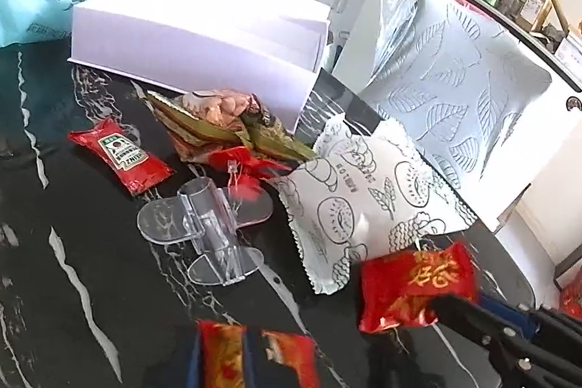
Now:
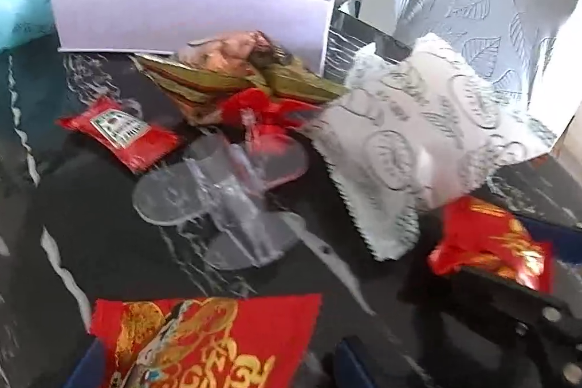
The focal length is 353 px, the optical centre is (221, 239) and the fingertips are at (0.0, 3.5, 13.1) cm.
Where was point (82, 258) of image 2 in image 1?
[83, 256]
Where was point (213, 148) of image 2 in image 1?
[201, 187]
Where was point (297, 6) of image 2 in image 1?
[288, 74]
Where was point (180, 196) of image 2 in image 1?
[168, 221]
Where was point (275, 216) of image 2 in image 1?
[242, 249]
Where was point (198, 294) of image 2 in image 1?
[177, 301]
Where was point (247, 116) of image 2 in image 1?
[232, 166]
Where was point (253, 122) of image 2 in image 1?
[235, 171]
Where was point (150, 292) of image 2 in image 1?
[141, 294]
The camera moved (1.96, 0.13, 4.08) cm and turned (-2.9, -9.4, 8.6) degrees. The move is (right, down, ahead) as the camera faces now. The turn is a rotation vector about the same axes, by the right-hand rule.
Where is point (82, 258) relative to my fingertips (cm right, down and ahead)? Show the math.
In image 1: (83, 256)
Lens distortion: small
With the camera's turn undone = (83, 256) rotated by (2.9, 9.4, -8.6) degrees = (149, 253)
Parallax in x = 149 − 82 = 67 px
Pixels from centre = 149 − 221 = -72 px
Depth = (focal length × move right − pixels from centre × move ahead) ÷ parallax = (353 × 1.96 − (-72) × 4.08) ÷ 67 = (691.88 − (-293.76)) ÷ 67 = 985.64 ÷ 67 = 14.7 cm
Right of the camera ≈ -6.1 cm
Down from the camera ≈ 0.8 cm
Offset = (right, down, depth) − fingertips = (-6.1, 0.8, 14.7) − (0.0, 3.5, 13.1) = (-6.1, -2.7, 1.6) cm
Is that point where the fingertips would close? no
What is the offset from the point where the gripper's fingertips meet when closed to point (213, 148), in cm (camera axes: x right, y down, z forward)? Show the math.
In image 1: (201, 187)
Lens distortion: small
With the camera's turn undone = (201, 187) rotated by (2.9, 9.4, -8.6) degrees = (250, 168)
Parallax in x = 250 − 213 = 37 px
Pixels from centre = 250 − 221 = 29 px
Depth = (focal length × move right − pixels from centre × move ahead) ÷ parallax = (353 × 1.96 − 29 × 4.08) ÷ 37 = (691.88 − 118.32) ÷ 37 = 573.56 ÷ 37 = 15.5 cm
Right of the camera = (x − centre x) × depth ÷ focal length = (213 − 221) × 15.5 ÷ 353 = -0.4 cm
Down from the camera = (y − centre y) × depth ÷ focal length = (148 − 239) × 15.5 ÷ 353 = -4.0 cm
Offset = (right, down, depth) − fingertips = (-0.4, -4.0, 15.5) − (0.0, 3.5, 13.1) = (-0.4, -7.5, 2.4) cm
Is that point where the fingertips would close? no
